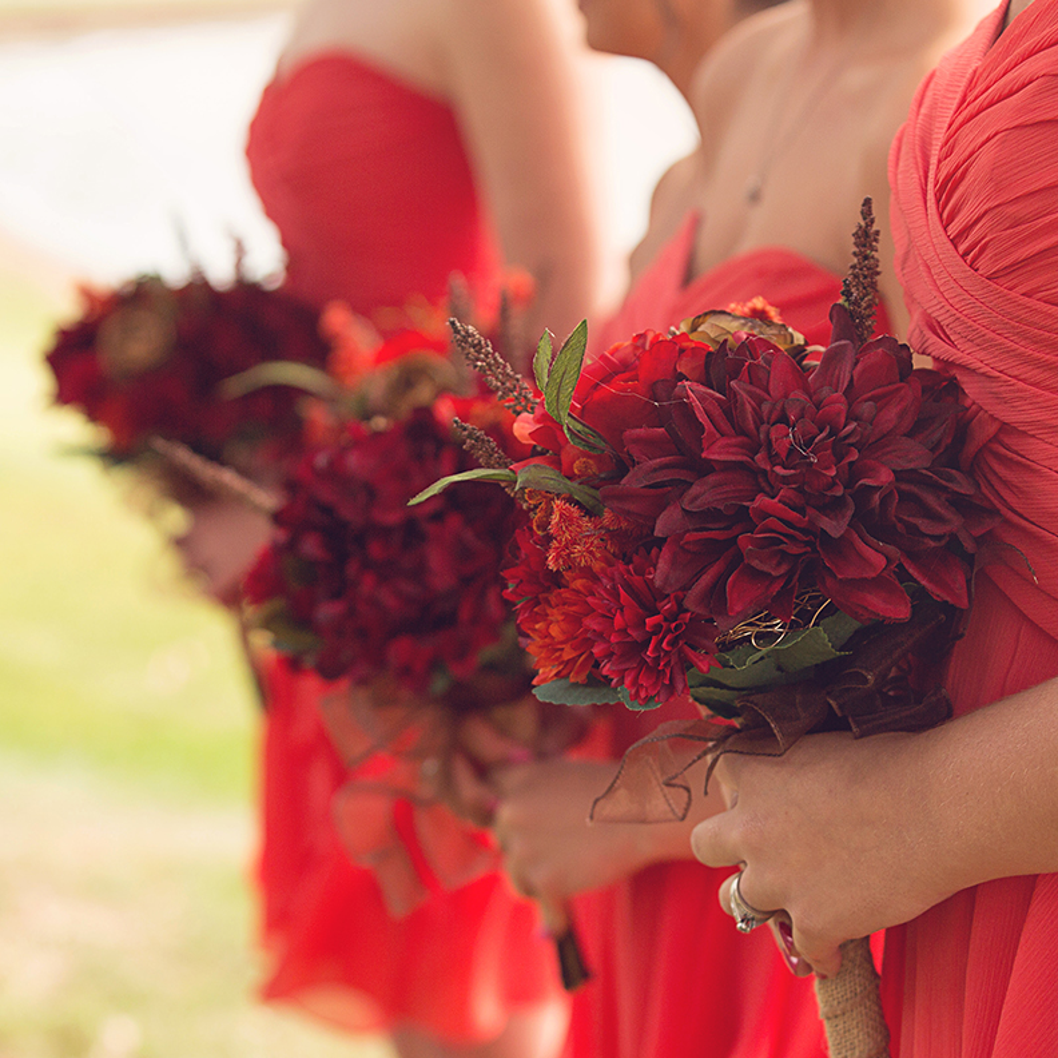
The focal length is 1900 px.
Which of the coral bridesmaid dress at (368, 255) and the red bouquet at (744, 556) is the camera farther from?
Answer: The coral bridesmaid dress
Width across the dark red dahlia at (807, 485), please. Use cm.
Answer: Roughly 13.8 cm
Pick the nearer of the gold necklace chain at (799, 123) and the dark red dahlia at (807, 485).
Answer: The dark red dahlia
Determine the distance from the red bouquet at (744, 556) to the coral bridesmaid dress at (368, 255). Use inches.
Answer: Roughly 35.7 in
